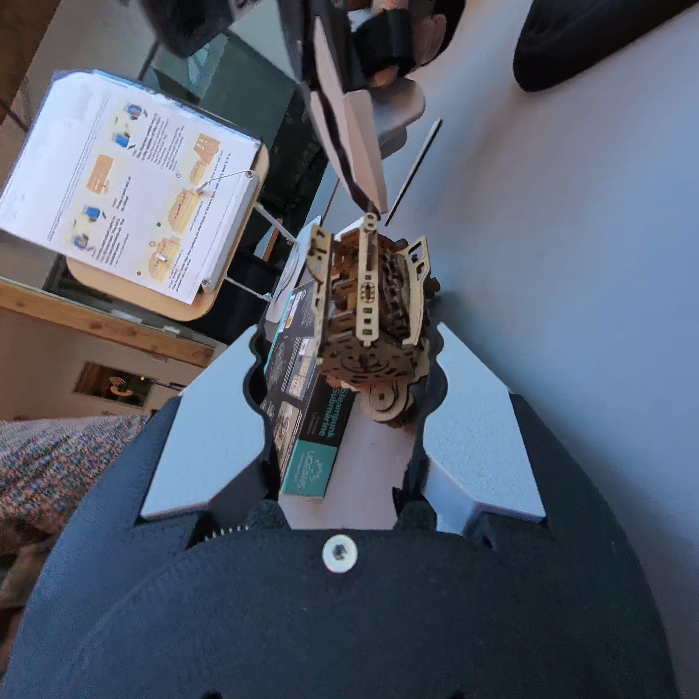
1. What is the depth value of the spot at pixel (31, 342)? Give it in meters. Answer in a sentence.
The spot at pixel (31, 342) has a depth from the camera of 3.554 m.
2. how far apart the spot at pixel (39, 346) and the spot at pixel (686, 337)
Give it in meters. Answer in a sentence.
The direct distance between the spot at pixel (39, 346) and the spot at pixel (686, 337) works out to 5.238 m.
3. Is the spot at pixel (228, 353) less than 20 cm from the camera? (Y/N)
Y
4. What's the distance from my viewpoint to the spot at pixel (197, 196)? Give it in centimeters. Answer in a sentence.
In camera coordinates, the spot at pixel (197, 196) has a depth of 48.4 cm.
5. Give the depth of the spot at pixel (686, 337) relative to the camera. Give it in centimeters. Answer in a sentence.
The distance between the lens and the spot at pixel (686, 337) is 9.0 cm.
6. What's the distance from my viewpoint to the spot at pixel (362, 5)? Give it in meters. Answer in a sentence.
The distance from the camera to the spot at pixel (362, 5) is 0.180 m.
